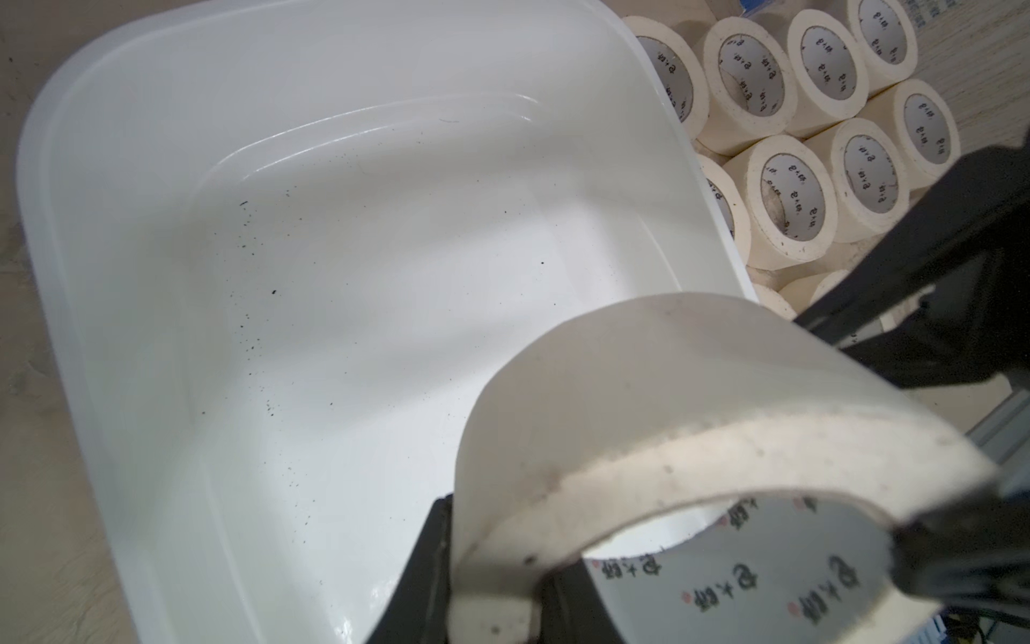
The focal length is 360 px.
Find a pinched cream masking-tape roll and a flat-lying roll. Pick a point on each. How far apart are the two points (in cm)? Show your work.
Pinched cream masking-tape roll: pixel (910, 112), depth ≈ 41.1 cm
Flat-lying roll: pixel (735, 206), depth ≈ 31.4 cm
Gap in the image plane ≈ 29.2 cm
Depth gap = 41.1 - 31.4 = 9.7 cm
Total distance = √(gap in the image plane² + depth gap²) = √(29.2² + 9.7²) = 30.8 cm
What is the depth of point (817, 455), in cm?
6.0
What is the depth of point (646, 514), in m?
0.062
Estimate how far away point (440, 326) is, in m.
0.257
